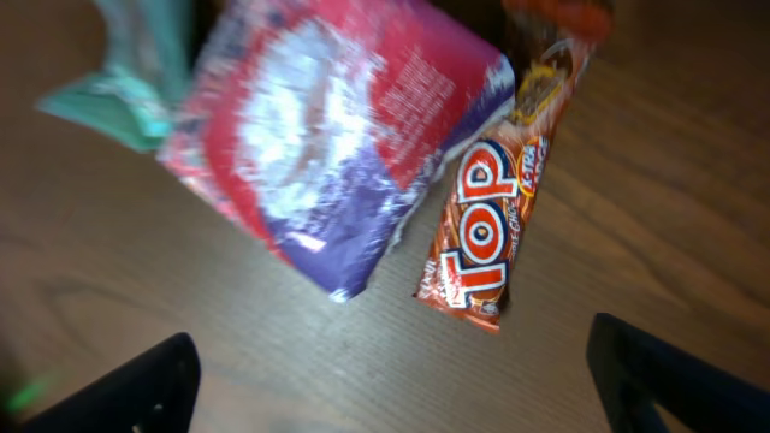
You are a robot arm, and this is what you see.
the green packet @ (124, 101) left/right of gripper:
left
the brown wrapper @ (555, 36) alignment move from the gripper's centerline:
right: 7.9 cm; up: 7.2 cm
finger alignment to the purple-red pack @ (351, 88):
left: 1.2 cm; up: 5.3 cm
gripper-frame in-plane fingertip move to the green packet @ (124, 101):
left: 13.7 cm; up: 4.1 cm
